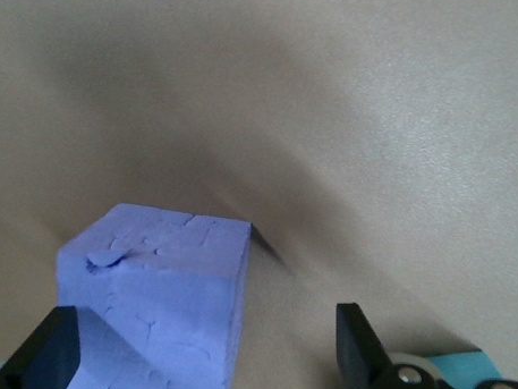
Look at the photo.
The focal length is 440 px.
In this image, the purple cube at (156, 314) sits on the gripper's left.
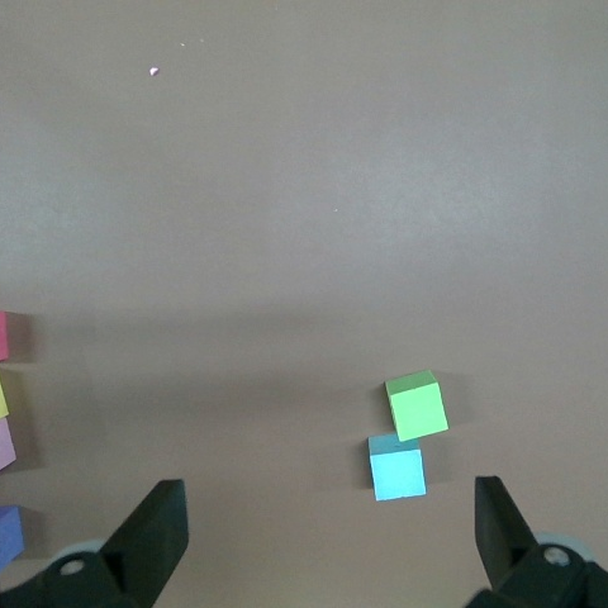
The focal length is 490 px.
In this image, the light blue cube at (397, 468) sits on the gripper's right.
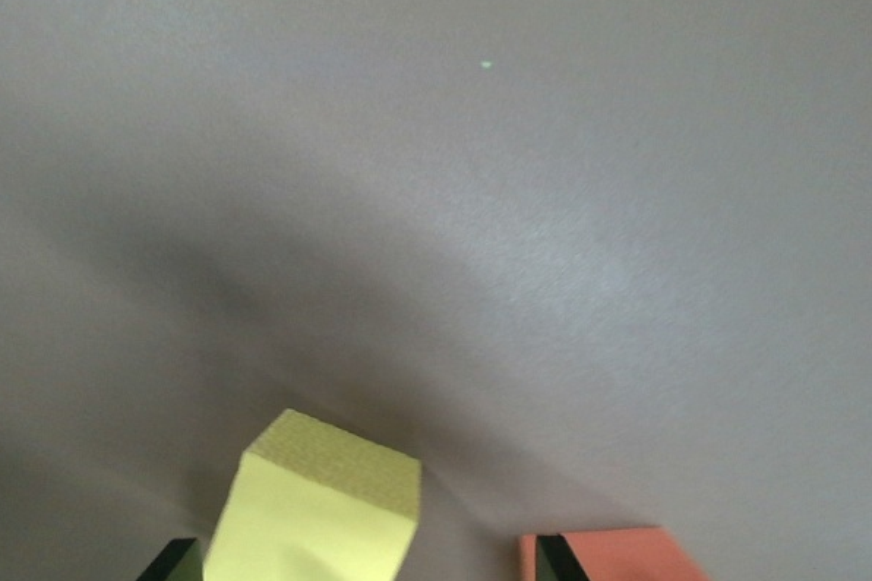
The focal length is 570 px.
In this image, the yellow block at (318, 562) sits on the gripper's left.
